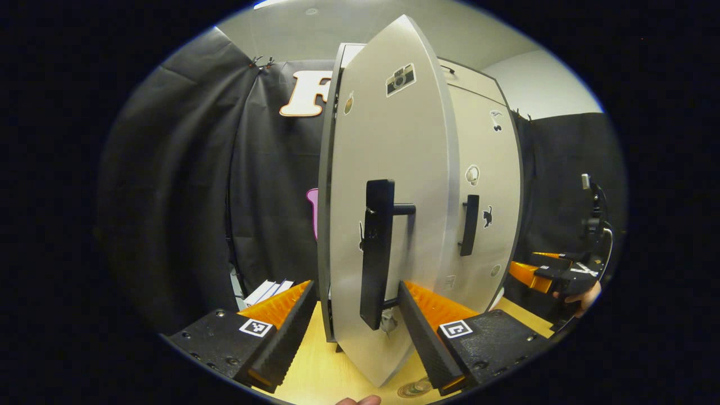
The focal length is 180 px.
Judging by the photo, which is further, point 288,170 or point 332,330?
point 288,170

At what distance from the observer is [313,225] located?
664mm

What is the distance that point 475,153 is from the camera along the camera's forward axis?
316 millimetres

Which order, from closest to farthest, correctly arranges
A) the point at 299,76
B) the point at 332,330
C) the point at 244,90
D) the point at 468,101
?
the point at 468,101 → the point at 332,330 → the point at 244,90 → the point at 299,76

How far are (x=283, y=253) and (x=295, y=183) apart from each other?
32.3 cm

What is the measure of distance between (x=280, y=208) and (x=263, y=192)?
9.7 centimetres

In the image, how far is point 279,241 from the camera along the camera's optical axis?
2.112ft

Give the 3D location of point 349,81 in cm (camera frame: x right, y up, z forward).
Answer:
(-1.8, 26.1, 26.0)

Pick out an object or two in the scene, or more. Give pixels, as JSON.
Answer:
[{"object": "round coaster-like disc", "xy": [417, 388]}, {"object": "wooden table", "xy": [315, 370]}]

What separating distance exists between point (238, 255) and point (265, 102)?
747 mm

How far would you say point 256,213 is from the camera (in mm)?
613

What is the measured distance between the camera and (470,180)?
31.9 cm

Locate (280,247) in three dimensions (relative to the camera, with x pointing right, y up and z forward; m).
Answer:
(-0.311, -0.190, 0.646)

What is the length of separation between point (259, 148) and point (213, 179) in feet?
0.757

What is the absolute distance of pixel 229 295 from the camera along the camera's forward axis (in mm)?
508

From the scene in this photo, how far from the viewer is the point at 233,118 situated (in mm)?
488

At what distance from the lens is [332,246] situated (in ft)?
1.049

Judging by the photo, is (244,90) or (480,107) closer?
(480,107)
